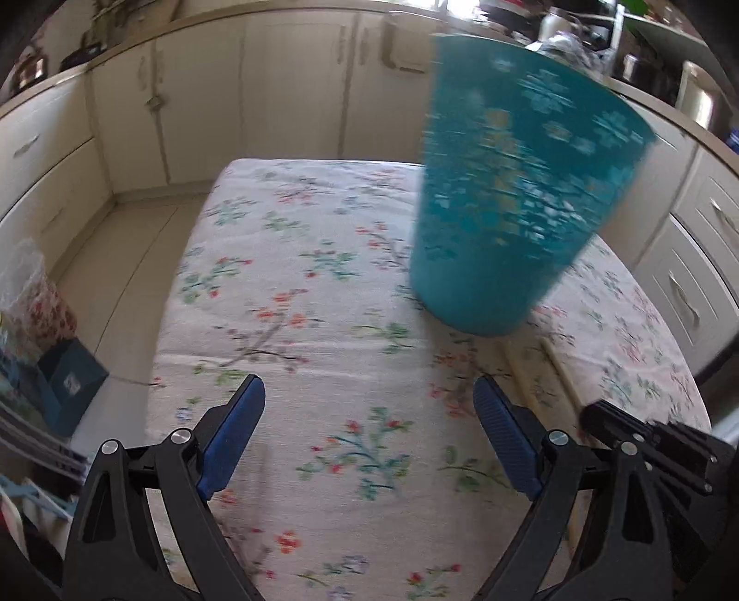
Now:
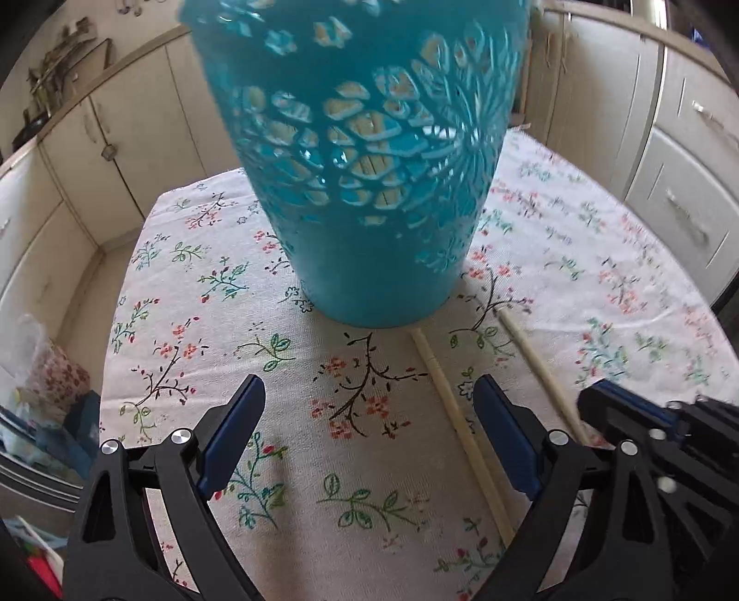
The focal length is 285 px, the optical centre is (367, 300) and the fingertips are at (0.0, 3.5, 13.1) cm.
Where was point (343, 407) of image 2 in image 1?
[455, 392]
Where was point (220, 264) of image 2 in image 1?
[324, 246]
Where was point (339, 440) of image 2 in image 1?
[454, 418]
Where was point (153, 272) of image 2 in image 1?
[240, 233]
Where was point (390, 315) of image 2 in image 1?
[489, 327]
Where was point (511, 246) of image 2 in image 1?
[560, 294]
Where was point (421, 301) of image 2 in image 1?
[511, 321]
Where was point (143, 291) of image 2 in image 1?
[228, 248]
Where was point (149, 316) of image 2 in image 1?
[239, 276]
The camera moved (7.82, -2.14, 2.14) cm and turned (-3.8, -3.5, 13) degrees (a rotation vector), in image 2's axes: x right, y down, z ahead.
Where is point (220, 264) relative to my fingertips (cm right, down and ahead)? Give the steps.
Match in image 1: (324, 246)
Lens distortion: too large to triangulate
Depth ≈ 18.7 cm
Right of the camera ≈ -10.7 cm
Down from the camera ≈ -2.6 cm
From the fingertips = (right, down, depth) − fingertips = (-10.7, -2.6, 18.7) − (0.0, 3.5, 13.1) = (-10.7, -6.1, 5.6) cm
Between the fingers? no
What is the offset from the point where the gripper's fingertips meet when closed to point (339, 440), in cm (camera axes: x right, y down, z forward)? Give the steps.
Match in image 1: (454, 418)
Lens distortion: too large to triangulate
Depth ≈ 11.4 cm
Right of the camera ≈ -1.2 cm
Down from the camera ≈ 6.1 cm
From the fingertips = (right, down, depth) − fingertips = (-1.2, 6.1, 11.4) − (0.0, 3.5, 13.1) = (-1.2, 2.6, -1.7) cm
Between the fingers? no
